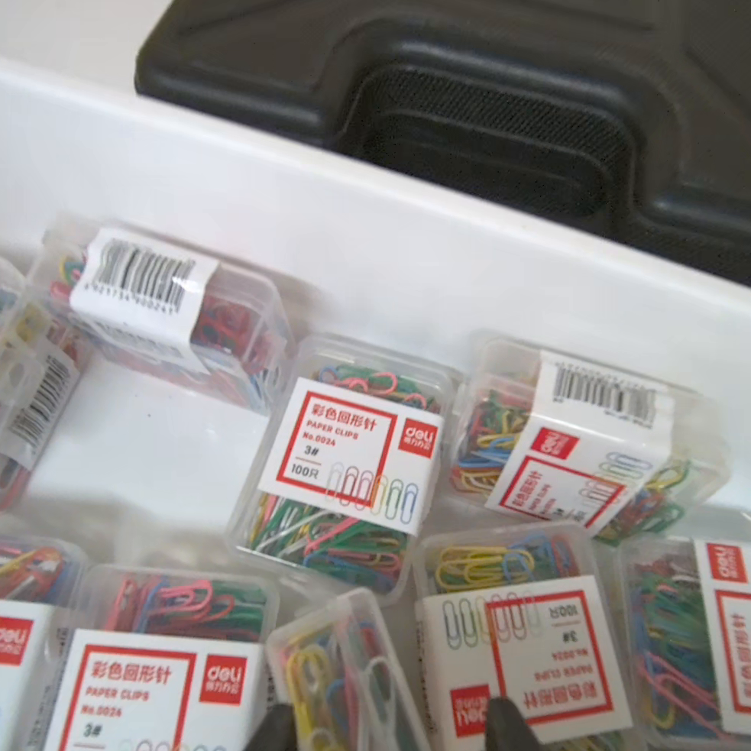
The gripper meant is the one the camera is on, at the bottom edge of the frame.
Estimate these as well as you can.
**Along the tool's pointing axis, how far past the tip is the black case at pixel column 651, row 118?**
12.0 cm

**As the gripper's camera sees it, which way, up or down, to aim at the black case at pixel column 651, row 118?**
up

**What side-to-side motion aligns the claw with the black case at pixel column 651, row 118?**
right: 8.0 cm

